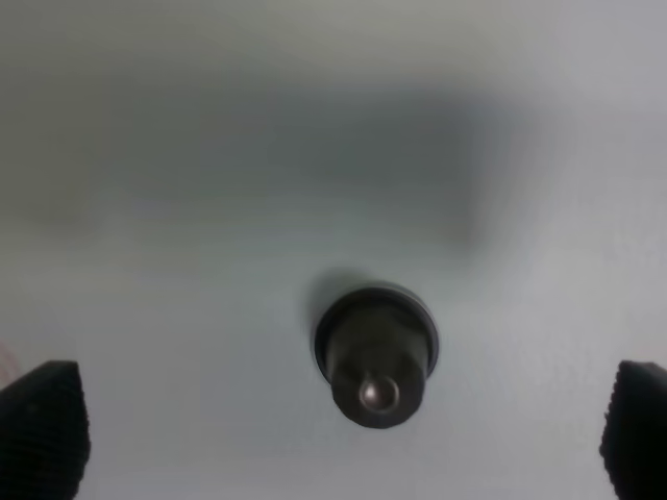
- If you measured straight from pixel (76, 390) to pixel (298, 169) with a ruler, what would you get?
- approx 0.082 m
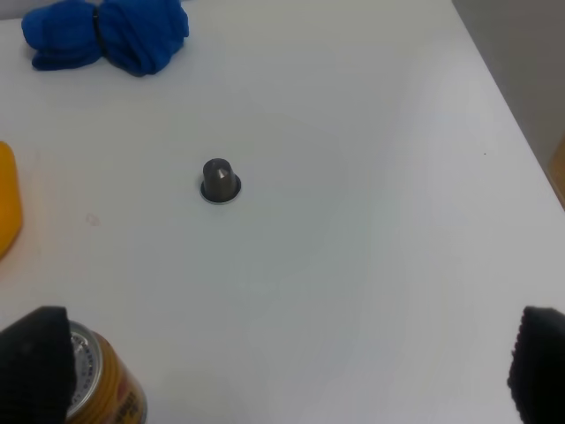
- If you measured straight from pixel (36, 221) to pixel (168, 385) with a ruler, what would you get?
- approx 0.188 m
